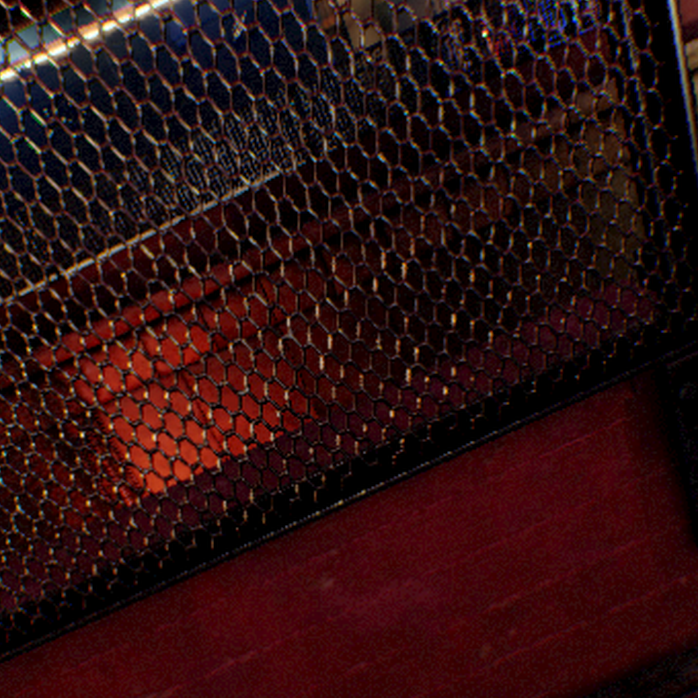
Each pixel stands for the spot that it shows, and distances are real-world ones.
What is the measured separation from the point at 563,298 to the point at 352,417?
12.4m

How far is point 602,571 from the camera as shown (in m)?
1.83

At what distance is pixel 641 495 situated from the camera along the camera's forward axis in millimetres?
1791

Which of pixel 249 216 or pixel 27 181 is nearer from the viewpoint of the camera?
pixel 249 216

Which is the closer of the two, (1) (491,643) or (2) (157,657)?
(2) (157,657)

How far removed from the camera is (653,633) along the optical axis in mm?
1931

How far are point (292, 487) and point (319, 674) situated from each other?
0.69 m

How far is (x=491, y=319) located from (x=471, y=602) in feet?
38.9

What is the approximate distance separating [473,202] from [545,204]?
142cm

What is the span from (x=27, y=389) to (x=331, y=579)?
11.4m

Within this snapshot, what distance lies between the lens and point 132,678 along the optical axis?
61.6 inches

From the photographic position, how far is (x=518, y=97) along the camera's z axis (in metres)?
12.6

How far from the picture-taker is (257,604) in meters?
1.60

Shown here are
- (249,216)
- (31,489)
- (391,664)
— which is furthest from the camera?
(31,489)

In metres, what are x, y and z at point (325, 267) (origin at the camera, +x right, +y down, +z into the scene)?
(-0.51, -1.39, 12.28)

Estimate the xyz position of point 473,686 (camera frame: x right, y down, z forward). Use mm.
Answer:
(350, 978, 1831)

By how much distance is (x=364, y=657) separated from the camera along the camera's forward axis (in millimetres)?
1717

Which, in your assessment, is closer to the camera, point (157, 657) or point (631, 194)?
point (157, 657)

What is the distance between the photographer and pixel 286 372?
41.1 feet

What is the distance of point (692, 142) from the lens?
1331mm

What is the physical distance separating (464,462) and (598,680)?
34.8 inches

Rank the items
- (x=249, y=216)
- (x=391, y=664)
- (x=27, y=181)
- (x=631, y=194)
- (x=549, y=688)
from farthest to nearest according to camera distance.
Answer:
(x=27, y=181) > (x=631, y=194) > (x=549, y=688) > (x=391, y=664) > (x=249, y=216)

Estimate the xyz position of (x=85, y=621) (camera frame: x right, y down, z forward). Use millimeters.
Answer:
(-554, 573, 1264)
